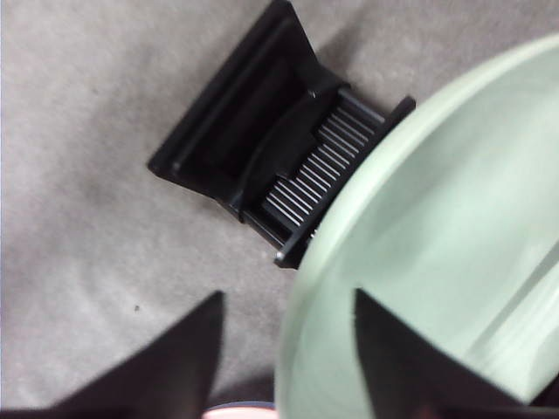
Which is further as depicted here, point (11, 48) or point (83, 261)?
point (11, 48)

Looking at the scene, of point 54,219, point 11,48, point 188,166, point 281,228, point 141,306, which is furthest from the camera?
point 11,48

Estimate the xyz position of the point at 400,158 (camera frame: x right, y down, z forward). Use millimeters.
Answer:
(29, -13, 101)

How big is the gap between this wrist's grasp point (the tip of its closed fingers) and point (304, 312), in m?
0.016

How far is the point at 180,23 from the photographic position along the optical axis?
31.1cm

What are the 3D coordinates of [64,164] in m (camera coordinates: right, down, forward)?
(-0.180, -0.036, 0.322)

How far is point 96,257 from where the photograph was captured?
0.996 feet

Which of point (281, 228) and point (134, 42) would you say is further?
point (134, 42)

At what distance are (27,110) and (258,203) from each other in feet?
0.757

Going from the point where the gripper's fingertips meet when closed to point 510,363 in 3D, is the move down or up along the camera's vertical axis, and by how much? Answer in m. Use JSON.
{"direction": "down", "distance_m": 0.047}

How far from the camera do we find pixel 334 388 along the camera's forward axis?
150 millimetres

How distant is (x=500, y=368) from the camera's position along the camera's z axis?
0.194 metres

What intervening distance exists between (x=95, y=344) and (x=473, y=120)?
0.961 feet

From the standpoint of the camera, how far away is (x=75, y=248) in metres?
0.309

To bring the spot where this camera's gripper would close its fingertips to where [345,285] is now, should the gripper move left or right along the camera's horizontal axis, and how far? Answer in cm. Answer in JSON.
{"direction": "right", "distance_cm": 2.0}

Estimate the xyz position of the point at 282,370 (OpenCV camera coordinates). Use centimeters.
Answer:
(-0.1, 4.9, 11.9)

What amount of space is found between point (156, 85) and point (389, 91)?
0.582ft

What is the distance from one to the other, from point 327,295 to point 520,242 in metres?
0.101

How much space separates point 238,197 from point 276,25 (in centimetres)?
10.3

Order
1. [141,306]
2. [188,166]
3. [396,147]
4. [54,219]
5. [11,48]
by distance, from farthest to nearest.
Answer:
[11,48], [54,219], [141,306], [188,166], [396,147]

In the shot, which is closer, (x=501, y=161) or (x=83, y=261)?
(x=501, y=161)

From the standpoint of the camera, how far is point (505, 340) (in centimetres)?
19.4

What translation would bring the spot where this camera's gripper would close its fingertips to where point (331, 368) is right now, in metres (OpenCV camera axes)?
(0.016, 0.030, 0.024)

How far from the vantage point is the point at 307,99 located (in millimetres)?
252

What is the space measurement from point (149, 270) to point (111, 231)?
0.148ft

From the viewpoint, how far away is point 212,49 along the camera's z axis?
30.1 cm

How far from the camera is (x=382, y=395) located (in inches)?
3.67
